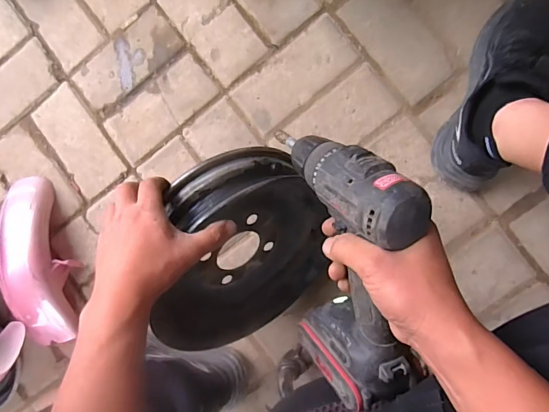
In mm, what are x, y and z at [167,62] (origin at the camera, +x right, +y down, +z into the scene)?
(-173, -231, 670)

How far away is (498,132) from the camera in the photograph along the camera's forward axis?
49.7 centimetres

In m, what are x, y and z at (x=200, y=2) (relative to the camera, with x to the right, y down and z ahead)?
(-0.116, -0.321, 0.656)

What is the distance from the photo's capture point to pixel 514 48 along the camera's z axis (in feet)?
1.71

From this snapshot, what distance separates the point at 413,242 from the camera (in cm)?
29.5

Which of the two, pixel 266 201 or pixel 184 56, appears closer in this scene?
pixel 266 201

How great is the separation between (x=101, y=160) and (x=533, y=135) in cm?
61.2

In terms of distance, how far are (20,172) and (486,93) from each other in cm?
72.1

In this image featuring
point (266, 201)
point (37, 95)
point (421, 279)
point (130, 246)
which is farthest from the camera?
point (37, 95)

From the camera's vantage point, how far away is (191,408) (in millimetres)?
533

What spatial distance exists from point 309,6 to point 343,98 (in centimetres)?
15.0

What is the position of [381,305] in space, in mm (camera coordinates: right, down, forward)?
(75, 69, 293)

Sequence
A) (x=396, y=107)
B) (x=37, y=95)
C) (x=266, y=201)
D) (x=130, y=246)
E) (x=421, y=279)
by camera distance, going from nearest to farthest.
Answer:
(x=421, y=279), (x=130, y=246), (x=266, y=201), (x=396, y=107), (x=37, y=95)

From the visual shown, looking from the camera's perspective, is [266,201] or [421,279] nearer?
[421,279]

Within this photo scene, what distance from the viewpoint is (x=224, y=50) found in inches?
25.66

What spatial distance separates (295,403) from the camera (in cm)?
48.1

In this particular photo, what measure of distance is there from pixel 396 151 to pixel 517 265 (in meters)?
0.24

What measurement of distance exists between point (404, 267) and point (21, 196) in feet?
2.10

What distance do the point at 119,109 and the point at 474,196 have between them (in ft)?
1.86

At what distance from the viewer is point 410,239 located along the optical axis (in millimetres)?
293

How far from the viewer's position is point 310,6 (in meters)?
0.63

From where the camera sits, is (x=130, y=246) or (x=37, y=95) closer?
(x=130, y=246)

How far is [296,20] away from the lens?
2.092ft
